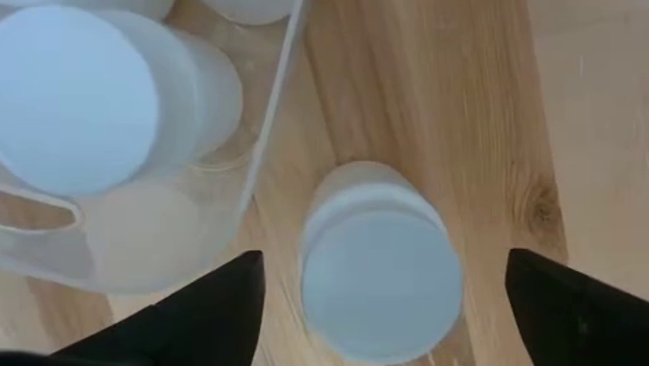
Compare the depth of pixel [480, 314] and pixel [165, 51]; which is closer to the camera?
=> Pixel [165, 51]
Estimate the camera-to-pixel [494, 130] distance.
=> Approx. 15.8 centimetres
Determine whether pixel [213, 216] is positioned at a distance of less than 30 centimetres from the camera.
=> Yes
